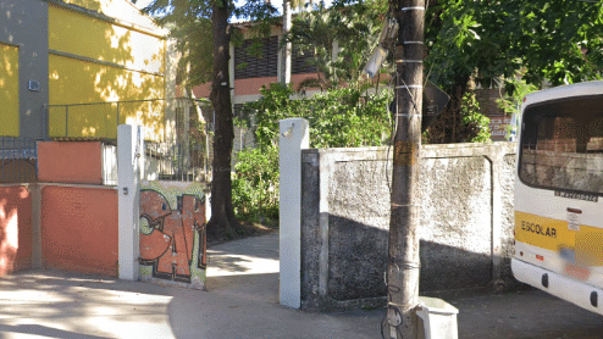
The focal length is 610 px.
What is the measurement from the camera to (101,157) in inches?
384

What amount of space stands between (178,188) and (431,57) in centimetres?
467

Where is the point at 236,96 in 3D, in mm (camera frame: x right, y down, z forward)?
(-3135, -3448, 28641)

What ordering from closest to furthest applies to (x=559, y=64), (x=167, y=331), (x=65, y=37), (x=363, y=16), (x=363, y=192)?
(x=167, y=331) < (x=363, y=192) < (x=559, y=64) < (x=65, y=37) < (x=363, y=16)

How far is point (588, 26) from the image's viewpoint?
933cm

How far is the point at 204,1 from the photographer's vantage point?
13596 mm

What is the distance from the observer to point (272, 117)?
14.9 m

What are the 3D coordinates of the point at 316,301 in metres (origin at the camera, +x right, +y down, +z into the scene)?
(0.17, 1.71, 8.09)

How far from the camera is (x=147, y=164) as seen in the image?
9594mm

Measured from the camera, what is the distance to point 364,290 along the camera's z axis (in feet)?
27.6

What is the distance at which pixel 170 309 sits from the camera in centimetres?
803

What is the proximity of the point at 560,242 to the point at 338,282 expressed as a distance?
2.68m

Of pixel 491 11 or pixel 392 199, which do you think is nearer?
pixel 392 199

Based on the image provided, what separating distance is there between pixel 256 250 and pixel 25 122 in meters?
6.31

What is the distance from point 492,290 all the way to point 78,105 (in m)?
9.94

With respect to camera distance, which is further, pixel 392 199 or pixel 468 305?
pixel 468 305

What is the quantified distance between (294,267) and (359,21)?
14754mm

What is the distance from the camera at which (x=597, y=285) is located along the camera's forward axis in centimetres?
638

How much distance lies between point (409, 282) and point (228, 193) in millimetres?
8536

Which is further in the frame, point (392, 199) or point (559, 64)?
point (559, 64)

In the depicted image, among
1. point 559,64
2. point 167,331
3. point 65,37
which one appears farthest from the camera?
point 65,37

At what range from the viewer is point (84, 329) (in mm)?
6976

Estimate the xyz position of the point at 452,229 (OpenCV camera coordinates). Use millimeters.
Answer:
(2074, 843, 9082)
